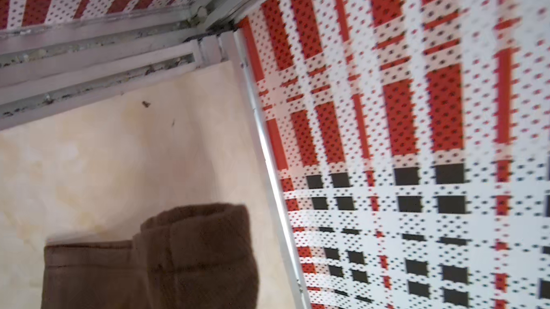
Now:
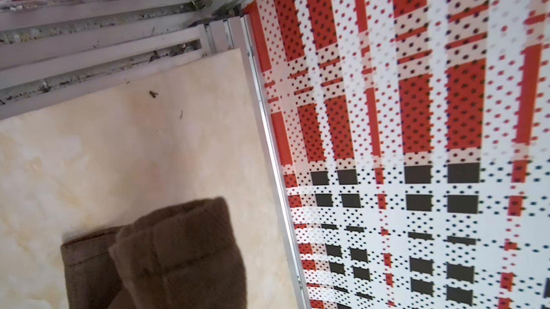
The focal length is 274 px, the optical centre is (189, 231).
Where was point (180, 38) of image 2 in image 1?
[174, 53]
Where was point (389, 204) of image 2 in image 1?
[382, 206]
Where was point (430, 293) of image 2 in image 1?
[427, 296]
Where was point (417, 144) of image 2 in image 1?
[404, 147]
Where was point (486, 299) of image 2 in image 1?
[482, 300]
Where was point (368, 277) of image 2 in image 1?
[366, 280]
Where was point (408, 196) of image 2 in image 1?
[399, 198]
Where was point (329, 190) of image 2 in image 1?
[324, 193]
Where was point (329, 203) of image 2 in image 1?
[325, 206]
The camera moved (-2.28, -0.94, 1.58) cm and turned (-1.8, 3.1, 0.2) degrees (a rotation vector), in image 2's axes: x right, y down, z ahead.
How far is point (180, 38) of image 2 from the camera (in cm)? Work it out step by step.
Same point in image 1: (174, 53)
Lens distortion: small, but non-square pixels can throw off triangulation
Estimated depth ≈ 26.5 cm
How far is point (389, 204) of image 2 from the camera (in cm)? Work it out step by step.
Same point in image 1: (382, 206)
Lens distortion: small
Without the rotation = (382, 206) rotated by (1.8, -3.1, -0.2) degrees = (361, 198)
Shift in x = 361 − 389 = -28 px
Pixels from centre = 361 − 189 = 172 px
Depth = (focal length × move right − pixels from centre × move ahead) / shift = (274 × (-2.28) − 172 × 1.58) / (-28) = (-624.72 − 271.76) / (-28) = -896.48 / (-28) = 32.0 cm
